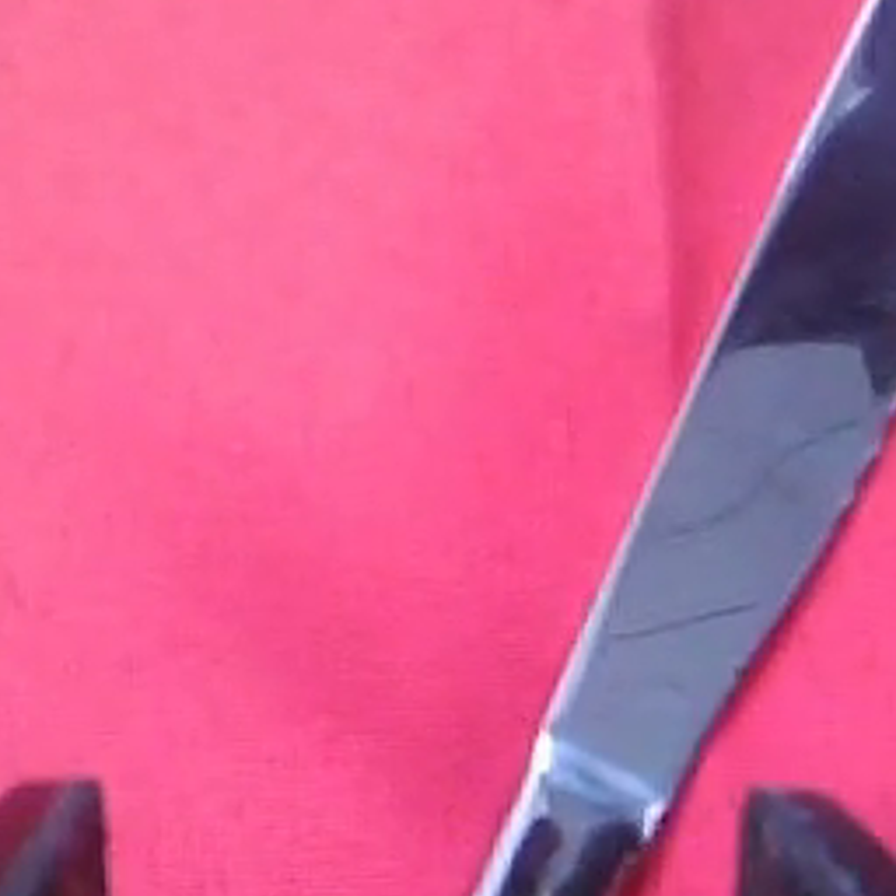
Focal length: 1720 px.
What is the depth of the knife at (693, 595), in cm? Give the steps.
True size: about 1.4 cm
Opposite edges: (615, 560), (771, 630)
Apparent size = sqrt((771 - 615)^2 + (630 - 560)^2) = 171 px
Depth = focal length * true size / apparent size = 1720 * 1.4 / 171 = 14.1 cm
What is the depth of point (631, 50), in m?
0.156
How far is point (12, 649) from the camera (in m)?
0.144
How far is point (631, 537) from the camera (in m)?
0.145
